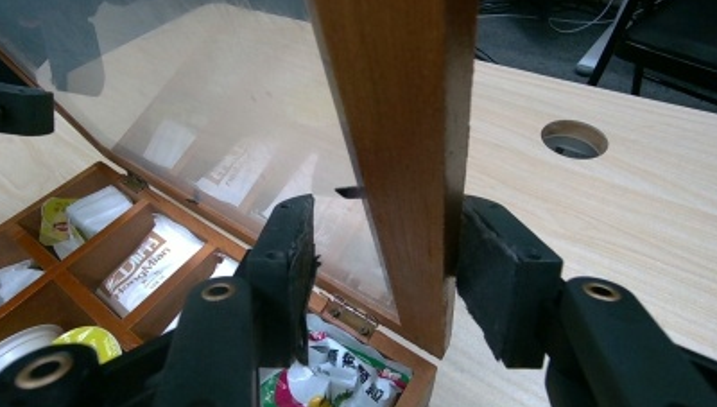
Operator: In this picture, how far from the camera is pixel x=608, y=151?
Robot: Its depth is about 12.0in.
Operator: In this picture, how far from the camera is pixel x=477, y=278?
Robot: Its depth is about 3.4in.
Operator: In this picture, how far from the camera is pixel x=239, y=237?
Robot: Its depth is about 8.3in.
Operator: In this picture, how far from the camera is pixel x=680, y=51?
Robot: Its depth is about 30.5in.
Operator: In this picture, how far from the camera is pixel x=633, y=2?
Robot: Its depth is about 34.2in.
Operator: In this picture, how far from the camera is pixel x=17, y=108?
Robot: Its depth is about 7.1in.
